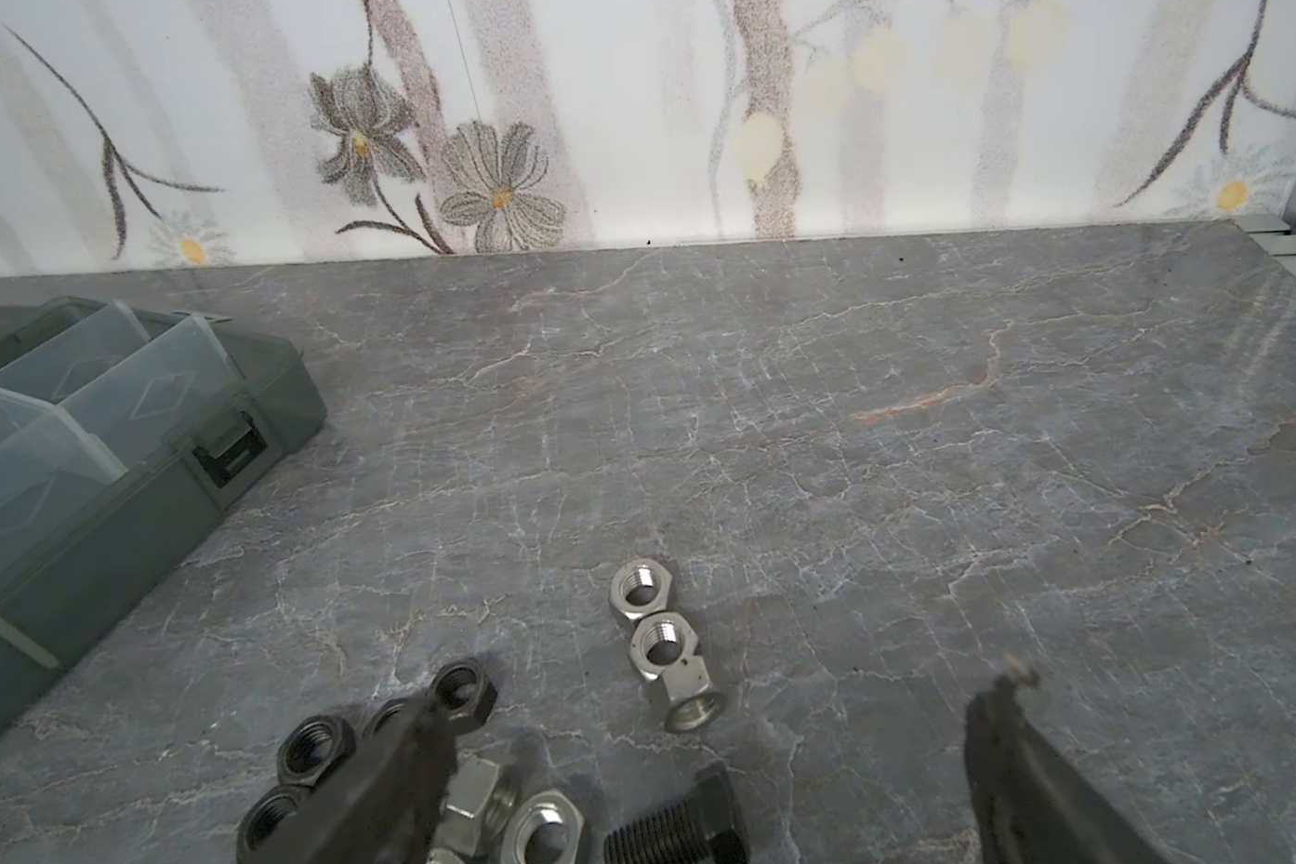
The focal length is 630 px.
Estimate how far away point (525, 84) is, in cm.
44.0
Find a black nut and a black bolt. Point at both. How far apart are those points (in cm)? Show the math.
Black nut: at (462, 686), depth ≈ 24.0 cm
Black bolt: at (691, 830), depth ≈ 18.4 cm
Difference across the image ≈ 8.8 cm
Depth difference = 24.0 − 18.4 = 5.6 cm
Distance = √(difference across the image² + depth difference²) = √(8.8² + 5.6²) = 10.4 cm
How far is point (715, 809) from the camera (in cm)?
18.2
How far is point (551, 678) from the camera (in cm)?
24.1
